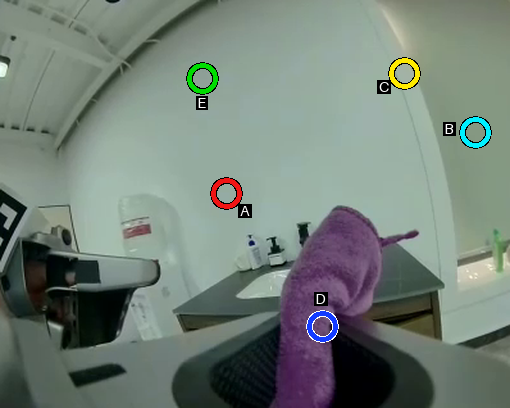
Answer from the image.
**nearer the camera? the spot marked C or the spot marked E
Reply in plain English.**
Pretty sure it's the spot marked C.

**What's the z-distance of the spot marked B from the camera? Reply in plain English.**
Around 600 millimetres.

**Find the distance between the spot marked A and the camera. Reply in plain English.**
1115 millimetres from the camera.

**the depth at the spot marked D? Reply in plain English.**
Its depth is about 71 millimetres.

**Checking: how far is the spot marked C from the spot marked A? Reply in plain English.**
They're about 1132 millimetres apart.

